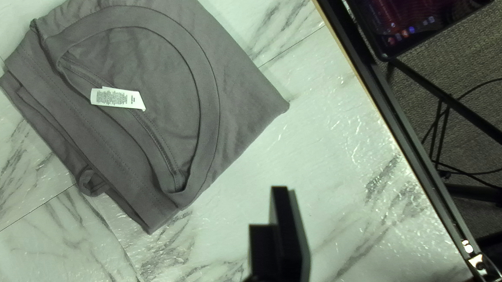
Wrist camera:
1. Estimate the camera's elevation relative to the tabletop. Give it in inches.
19.1
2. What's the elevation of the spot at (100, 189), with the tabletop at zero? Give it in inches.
0.7
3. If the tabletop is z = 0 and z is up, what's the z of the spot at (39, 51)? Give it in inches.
1.1
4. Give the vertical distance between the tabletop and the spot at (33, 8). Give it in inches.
0.0
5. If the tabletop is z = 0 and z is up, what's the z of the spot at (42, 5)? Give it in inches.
0.0
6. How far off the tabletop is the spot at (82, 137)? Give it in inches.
0.9
